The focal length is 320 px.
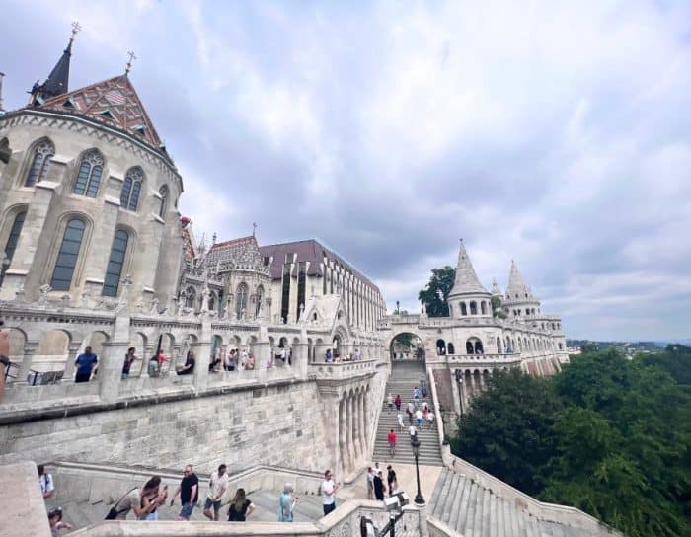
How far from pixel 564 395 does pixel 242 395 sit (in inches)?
1266

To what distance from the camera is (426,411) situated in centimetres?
2620

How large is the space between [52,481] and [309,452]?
11.1 m

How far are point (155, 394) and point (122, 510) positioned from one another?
176 inches

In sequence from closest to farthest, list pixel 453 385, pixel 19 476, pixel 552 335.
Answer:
pixel 19 476, pixel 453 385, pixel 552 335

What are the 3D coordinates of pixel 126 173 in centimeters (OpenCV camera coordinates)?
(-1234, -537, 1780)

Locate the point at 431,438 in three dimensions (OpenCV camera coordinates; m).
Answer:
(6.27, 12.36, 22.89)

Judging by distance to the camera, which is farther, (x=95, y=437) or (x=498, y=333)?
(x=498, y=333)

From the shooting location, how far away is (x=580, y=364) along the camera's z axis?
1227 inches

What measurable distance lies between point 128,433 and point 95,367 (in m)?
3.13

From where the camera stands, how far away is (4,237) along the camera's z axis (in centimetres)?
1459

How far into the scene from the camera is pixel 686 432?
21.3 metres

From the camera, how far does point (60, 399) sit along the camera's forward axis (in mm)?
7672

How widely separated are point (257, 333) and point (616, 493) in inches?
829

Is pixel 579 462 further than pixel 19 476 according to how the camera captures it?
Yes

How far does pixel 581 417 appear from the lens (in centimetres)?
1973

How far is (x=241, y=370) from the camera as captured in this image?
1277cm

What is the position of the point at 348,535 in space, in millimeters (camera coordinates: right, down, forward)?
(85, 6544, 7730)

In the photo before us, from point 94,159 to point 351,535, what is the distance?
20.3 metres

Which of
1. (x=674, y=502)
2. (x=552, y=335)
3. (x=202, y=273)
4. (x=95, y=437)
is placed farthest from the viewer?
(x=552, y=335)

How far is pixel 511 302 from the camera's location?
218 feet

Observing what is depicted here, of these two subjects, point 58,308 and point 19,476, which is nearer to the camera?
point 19,476

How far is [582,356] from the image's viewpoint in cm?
3312
